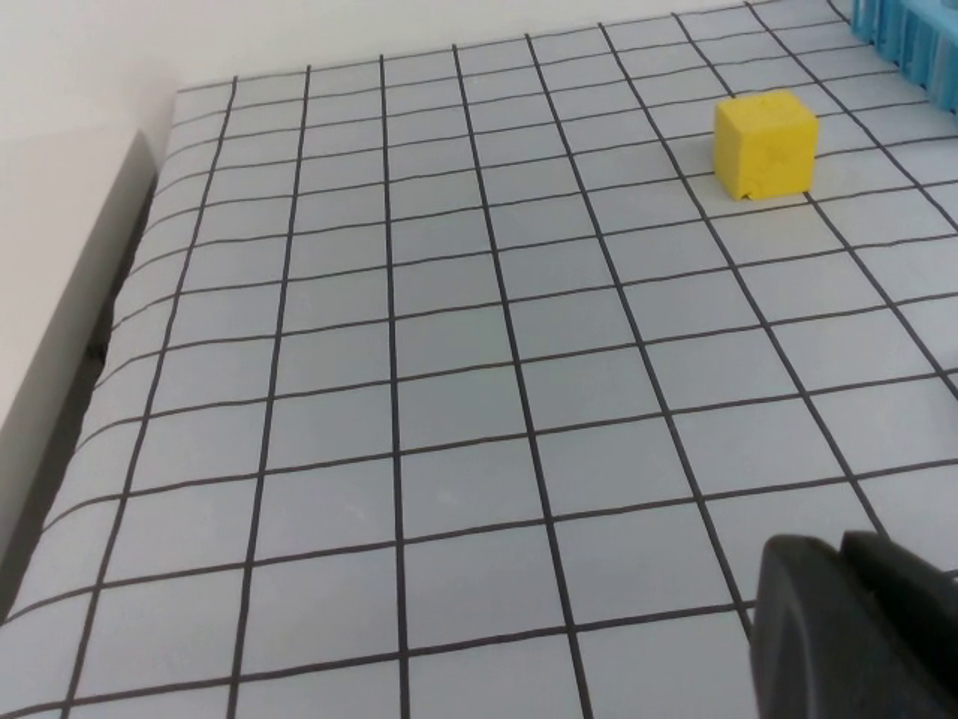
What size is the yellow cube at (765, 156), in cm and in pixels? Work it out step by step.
Real span ≈ 5.3 cm
Edges: (765, 93), (765, 196)
Apparent span = 196 - 93 = 103 px
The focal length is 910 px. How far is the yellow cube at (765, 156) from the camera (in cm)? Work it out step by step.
Distance from the camera = focal length × real span / apparent span = 910 × 5.3 / 103 = 46.8 cm
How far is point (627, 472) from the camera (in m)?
0.32
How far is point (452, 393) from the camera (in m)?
0.36
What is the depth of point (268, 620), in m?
0.28
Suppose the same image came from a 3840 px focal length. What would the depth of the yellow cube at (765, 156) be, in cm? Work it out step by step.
Distance from the camera = focal length × real span / apparent span = 3840 × 5.3 / 103 = 197.6 cm
